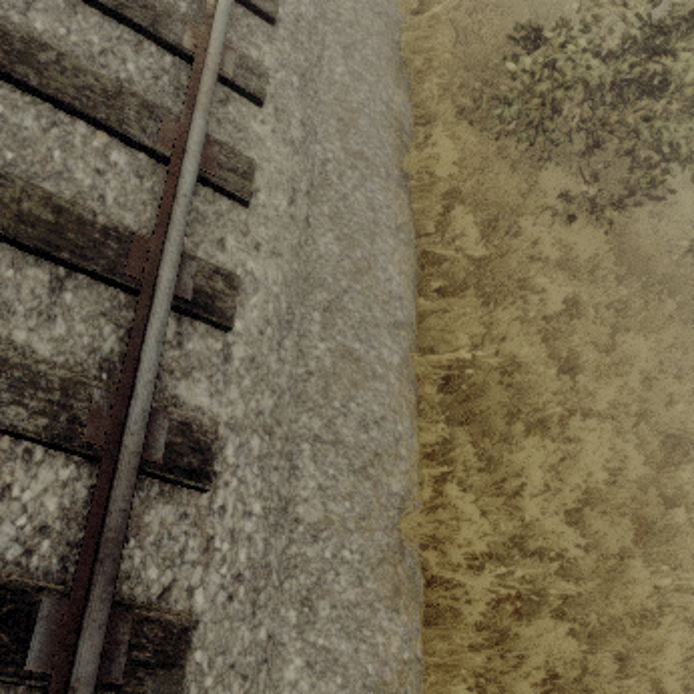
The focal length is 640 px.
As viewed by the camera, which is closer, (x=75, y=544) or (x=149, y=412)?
(x=75, y=544)

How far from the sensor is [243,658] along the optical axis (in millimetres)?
2851

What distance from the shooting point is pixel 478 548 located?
389cm

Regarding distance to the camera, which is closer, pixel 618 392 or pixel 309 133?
pixel 309 133

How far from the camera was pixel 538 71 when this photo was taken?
734 cm

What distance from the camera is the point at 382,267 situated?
5.12m

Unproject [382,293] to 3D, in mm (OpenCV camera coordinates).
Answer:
(231, -364, 4986)

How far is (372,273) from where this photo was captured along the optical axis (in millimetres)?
4996

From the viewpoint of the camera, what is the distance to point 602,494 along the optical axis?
5.82 meters

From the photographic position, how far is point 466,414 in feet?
18.2

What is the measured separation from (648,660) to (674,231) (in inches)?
241

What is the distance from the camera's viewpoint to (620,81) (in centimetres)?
762

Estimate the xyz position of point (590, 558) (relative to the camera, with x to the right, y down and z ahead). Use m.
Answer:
(1.95, 1.75, 5.32)

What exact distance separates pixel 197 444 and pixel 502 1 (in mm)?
8354

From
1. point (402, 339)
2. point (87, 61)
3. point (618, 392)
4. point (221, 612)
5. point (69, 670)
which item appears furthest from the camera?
point (618, 392)

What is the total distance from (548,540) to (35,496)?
3.85m

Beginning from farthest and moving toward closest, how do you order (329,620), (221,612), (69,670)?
1. (329,620)
2. (221,612)
3. (69,670)

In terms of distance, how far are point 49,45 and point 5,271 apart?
1580mm

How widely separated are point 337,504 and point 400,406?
105 centimetres

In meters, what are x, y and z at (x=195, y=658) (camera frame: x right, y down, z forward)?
(-0.68, 1.41, 2.68)

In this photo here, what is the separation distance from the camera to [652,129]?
24.8 feet

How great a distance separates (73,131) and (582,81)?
5336 mm

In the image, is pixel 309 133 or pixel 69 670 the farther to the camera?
pixel 309 133
